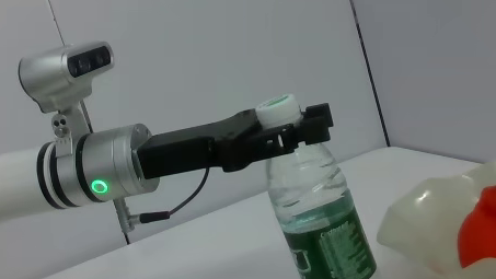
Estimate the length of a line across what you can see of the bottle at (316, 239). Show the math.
Actual size ≈ 5.6 cm
Opposite edges: (290, 249), (359, 223)
Size in pixels = √((359 - 290)² + (249 - 223)²) = 74 px
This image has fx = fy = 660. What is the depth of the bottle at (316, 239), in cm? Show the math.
Depth = focal length · actual size / size in pixels = 660 · 5.6 / 74 = 49.9 cm
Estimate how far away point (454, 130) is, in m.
0.816
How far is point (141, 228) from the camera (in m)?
0.876
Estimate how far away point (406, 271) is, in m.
0.578
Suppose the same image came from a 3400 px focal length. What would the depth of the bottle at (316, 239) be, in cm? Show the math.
Depth = focal length · actual size / size in pixels = 3400 · 5.6 / 74 = 257.3 cm
